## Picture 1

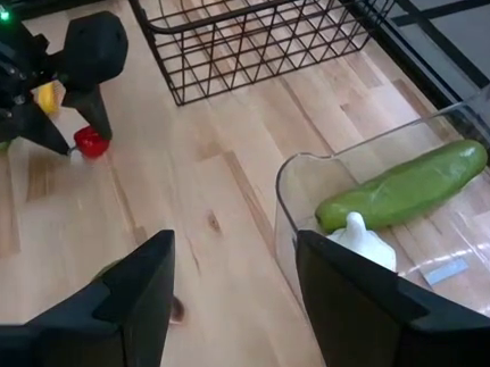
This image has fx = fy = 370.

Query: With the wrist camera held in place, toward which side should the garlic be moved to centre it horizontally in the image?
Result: Left
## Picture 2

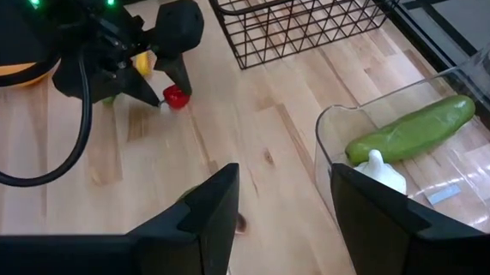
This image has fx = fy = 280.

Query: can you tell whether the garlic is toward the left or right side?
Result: Right
